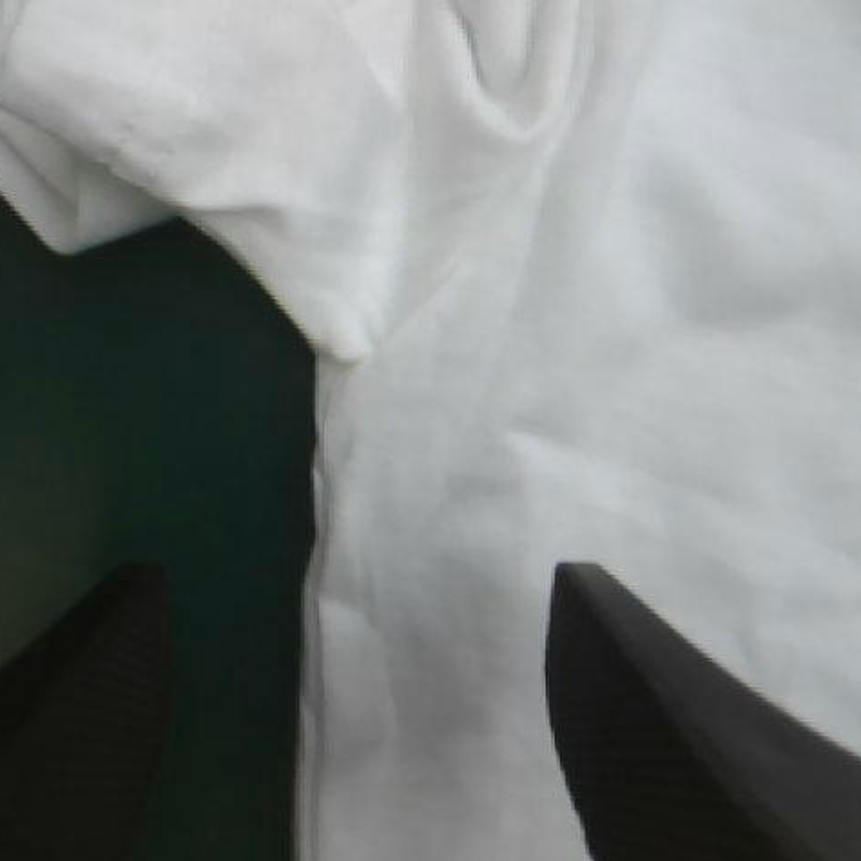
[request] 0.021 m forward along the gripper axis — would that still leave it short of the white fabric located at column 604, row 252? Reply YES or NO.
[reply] YES
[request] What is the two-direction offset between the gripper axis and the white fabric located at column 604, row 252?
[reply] 0.039 m to the right and 0.041 m up
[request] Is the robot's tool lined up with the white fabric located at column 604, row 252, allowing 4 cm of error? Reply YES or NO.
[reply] NO
